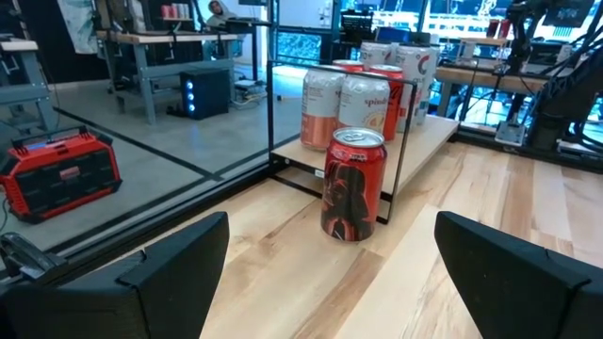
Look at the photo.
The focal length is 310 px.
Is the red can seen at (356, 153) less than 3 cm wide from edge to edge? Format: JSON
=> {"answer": false}
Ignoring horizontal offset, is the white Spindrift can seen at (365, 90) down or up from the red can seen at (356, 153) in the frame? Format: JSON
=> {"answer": "up"}
